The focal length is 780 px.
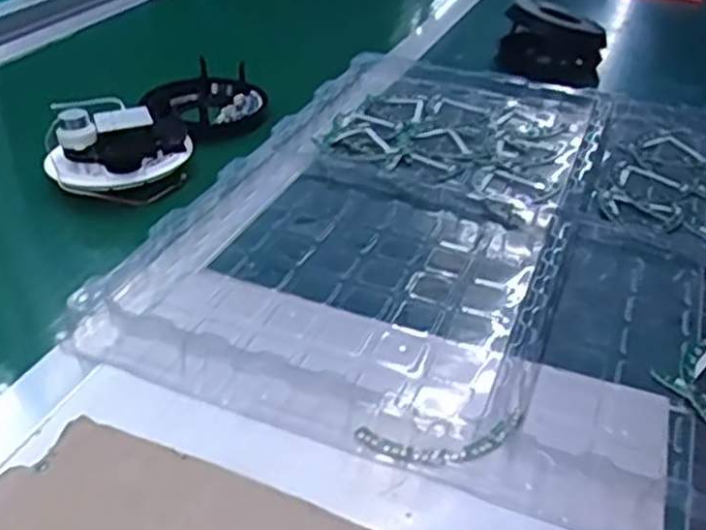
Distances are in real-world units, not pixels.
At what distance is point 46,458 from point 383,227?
12.25 inches

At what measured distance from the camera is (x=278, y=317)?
53.3 centimetres

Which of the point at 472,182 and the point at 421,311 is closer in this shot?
the point at 421,311

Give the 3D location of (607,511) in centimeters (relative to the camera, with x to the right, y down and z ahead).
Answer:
(13.2, 12.8, 40.6)

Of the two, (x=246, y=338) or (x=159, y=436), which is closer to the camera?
(x=159, y=436)

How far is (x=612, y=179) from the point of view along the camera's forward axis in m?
0.696

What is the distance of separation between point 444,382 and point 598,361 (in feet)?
0.354

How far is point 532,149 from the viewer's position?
0.747 m

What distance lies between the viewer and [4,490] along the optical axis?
40.4 centimetres

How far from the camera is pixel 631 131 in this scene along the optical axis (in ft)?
2.555

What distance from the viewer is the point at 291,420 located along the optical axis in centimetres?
45.4

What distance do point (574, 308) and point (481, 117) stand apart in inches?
11.92

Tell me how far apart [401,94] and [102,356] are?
0.462 meters

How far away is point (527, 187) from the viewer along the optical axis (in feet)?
2.244

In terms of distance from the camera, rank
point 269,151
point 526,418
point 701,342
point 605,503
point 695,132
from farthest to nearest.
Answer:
point 695,132 → point 269,151 → point 701,342 → point 526,418 → point 605,503

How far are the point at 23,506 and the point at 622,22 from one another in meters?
1.023

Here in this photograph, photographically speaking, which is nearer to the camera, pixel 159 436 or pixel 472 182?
pixel 159 436

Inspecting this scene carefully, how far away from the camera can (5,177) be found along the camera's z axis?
3.393 ft

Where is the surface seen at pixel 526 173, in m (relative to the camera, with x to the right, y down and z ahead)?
(0.155, -0.082, 0.700)

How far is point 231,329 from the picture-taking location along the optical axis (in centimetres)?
52.0

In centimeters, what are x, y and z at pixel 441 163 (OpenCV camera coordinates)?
(8.2, -9.4, 72.2)

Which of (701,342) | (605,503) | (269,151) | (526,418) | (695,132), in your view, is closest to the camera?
(605,503)

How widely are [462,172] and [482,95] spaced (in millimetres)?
157
